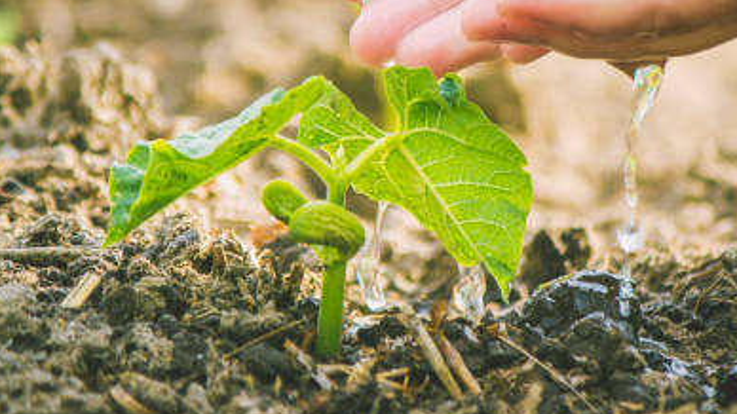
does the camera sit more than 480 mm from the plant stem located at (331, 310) no
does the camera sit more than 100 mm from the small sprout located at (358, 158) yes
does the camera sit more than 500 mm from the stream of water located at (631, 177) no
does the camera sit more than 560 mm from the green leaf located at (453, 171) no
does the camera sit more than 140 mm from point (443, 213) yes
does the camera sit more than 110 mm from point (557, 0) yes
